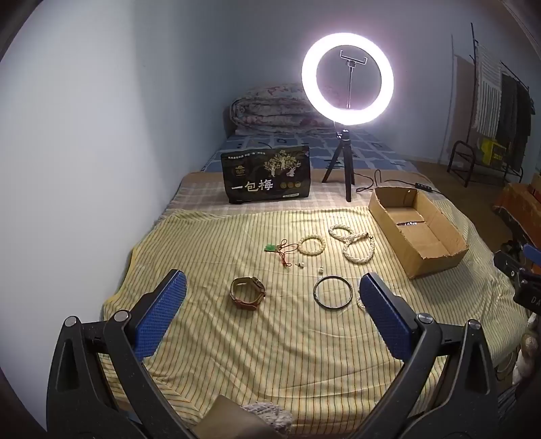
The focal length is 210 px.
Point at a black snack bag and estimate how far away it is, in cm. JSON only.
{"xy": [275, 173], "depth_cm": 55.1}
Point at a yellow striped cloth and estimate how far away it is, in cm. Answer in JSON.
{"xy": [324, 365], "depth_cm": 23.0}
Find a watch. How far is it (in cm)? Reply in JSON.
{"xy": [254, 282], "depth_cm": 33.7}
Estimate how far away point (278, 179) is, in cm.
55.8
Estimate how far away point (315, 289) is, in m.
0.342
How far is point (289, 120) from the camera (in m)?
1.198
